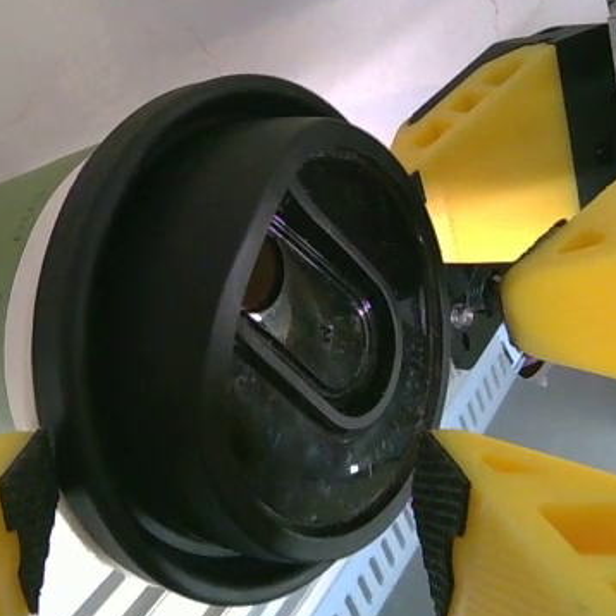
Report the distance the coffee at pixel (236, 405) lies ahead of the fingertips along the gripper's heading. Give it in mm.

6 mm

